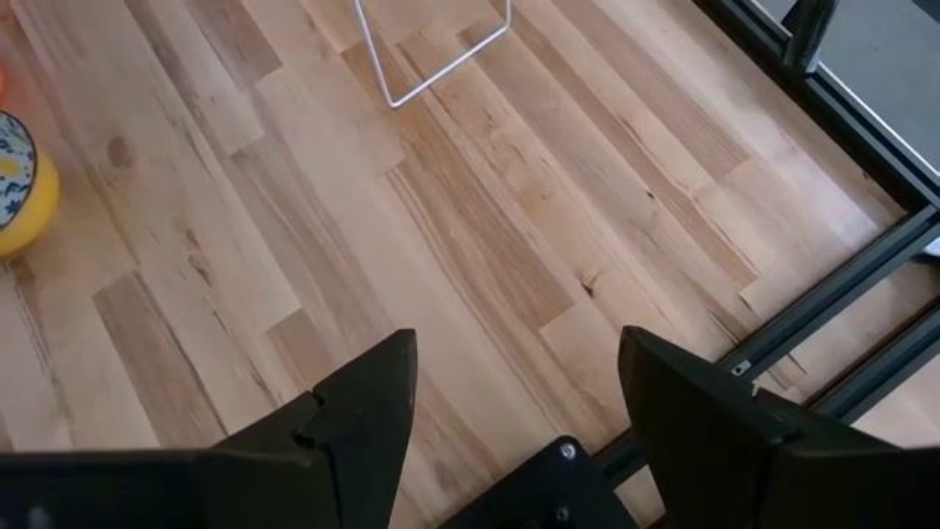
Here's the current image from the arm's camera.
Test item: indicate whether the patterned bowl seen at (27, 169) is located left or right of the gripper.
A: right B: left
B
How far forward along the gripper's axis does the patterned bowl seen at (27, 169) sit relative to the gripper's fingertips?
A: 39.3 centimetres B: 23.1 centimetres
B
